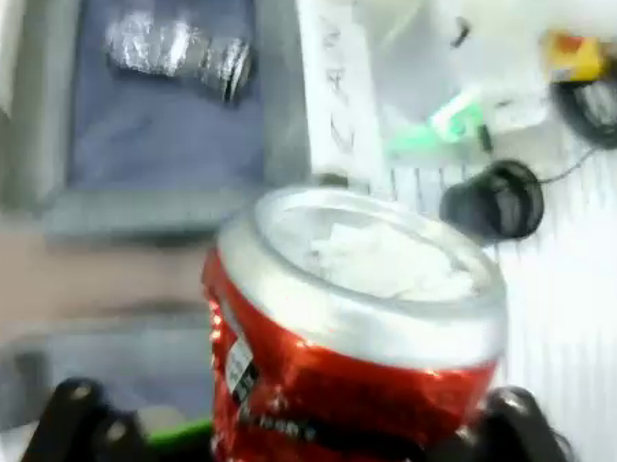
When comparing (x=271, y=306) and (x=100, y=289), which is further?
(x=100, y=289)

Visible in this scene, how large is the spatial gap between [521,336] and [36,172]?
1.749 feet

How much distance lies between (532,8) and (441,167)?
9.72 inches

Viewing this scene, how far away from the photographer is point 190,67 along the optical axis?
0.35 metres

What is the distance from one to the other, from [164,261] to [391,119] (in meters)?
0.31

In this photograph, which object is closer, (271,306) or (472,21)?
(271,306)

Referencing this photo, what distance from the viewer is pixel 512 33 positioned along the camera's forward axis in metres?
0.37

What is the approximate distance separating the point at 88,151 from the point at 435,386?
363mm

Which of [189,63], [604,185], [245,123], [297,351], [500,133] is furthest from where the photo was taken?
[604,185]

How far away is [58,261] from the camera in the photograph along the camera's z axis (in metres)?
0.36

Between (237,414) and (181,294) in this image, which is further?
(181,294)

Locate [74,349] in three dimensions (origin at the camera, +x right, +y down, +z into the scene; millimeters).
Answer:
(-146, 75, 282)

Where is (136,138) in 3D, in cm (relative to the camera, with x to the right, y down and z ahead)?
(-13.8, -7.5, 37.8)

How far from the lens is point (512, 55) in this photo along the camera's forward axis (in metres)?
0.41

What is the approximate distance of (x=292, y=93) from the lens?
36.9 centimetres

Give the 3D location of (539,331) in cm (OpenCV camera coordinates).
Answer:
(27.9, 11.8, 54.5)

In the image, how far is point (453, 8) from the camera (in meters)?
0.38

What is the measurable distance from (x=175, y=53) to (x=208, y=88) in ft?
0.12

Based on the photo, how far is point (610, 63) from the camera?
0.60m

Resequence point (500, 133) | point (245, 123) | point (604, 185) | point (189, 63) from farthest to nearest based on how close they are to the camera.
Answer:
point (604, 185), point (500, 133), point (245, 123), point (189, 63)

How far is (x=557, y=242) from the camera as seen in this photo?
1.840ft

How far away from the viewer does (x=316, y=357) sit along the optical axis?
0.08 m

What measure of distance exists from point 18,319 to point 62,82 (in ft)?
0.66
